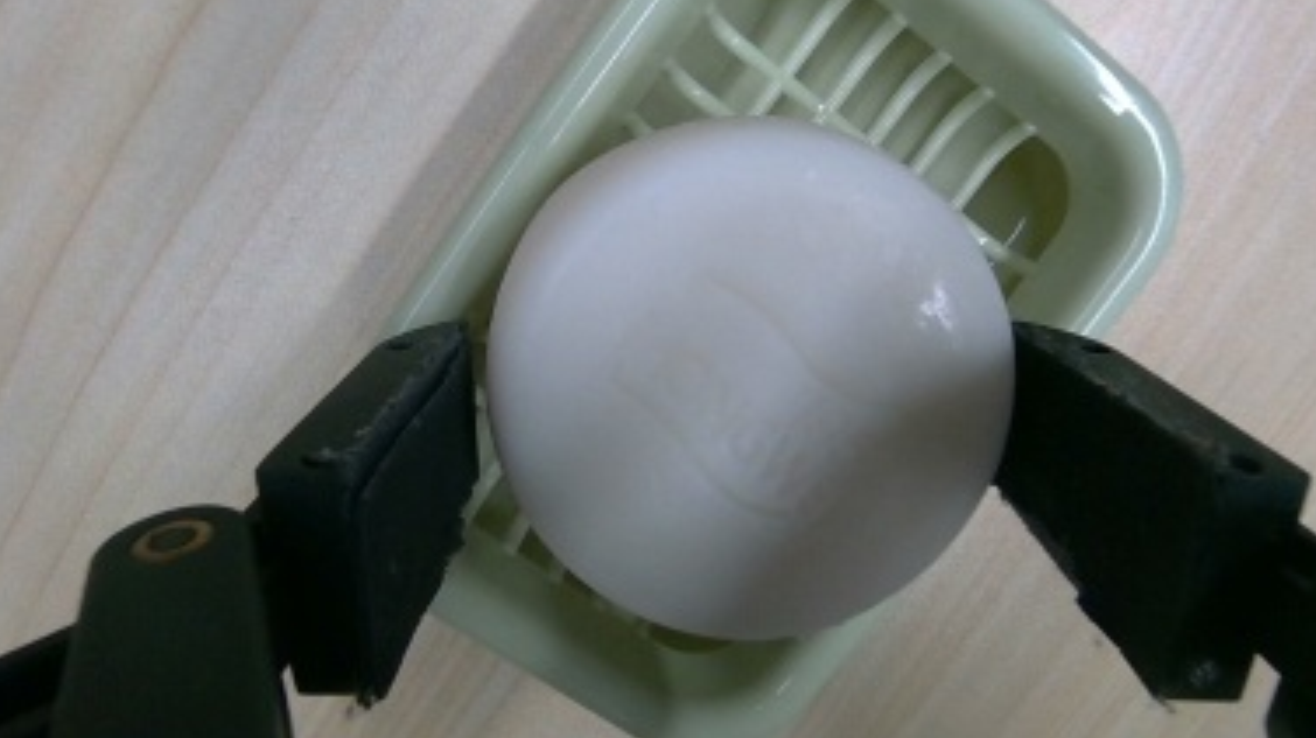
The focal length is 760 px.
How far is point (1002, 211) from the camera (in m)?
0.129
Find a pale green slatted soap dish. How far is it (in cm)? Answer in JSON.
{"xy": [1097, 127], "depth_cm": 10.9}
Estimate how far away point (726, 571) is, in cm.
7.7
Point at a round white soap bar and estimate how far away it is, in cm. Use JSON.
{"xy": [750, 375], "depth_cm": 7.5}
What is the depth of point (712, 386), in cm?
7.5
